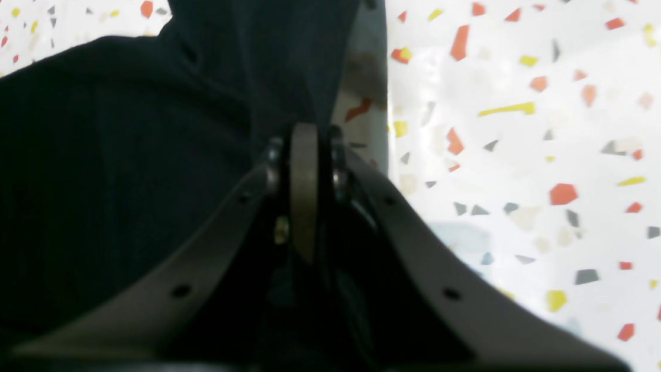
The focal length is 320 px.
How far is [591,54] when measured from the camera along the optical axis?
17.6 centimetres

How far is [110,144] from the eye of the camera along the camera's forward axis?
213 millimetres

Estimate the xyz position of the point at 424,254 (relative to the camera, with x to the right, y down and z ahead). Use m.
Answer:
(0.019, 0.014, 0.068)

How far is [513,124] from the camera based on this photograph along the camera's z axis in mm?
186

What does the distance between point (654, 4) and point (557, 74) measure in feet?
0.18

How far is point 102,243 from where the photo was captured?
217 mm

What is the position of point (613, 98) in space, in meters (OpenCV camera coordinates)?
(0.149, -0.047, 0.175)

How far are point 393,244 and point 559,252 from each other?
0.16m

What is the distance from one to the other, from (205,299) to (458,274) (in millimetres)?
47

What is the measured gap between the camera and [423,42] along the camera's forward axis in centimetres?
19.6

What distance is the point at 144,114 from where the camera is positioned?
0.21 meters

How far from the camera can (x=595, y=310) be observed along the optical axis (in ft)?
0.59

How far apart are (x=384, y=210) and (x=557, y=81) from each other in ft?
0.53

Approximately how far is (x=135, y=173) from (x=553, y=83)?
0.852ft

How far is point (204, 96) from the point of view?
19.7 centimetres

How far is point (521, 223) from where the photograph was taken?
7.37 inches

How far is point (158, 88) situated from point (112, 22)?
0.10 m

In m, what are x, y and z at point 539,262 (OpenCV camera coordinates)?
(0.115, 0.042, 0.186)
